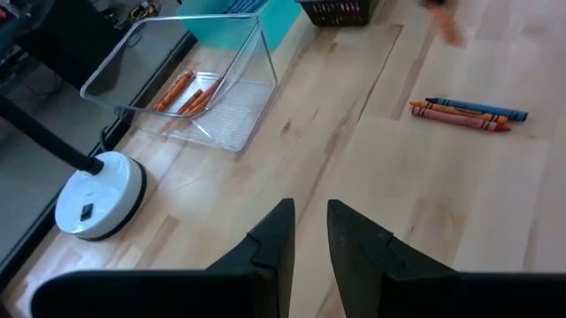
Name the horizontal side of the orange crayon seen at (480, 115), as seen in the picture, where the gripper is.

left

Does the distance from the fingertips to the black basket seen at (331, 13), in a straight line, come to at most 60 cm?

yes

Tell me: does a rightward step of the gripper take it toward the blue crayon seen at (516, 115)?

yes

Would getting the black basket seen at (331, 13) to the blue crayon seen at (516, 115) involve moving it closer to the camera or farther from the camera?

closer

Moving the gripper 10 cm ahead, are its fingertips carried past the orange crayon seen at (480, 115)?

no

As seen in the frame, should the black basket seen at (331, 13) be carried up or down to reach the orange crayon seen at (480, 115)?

down

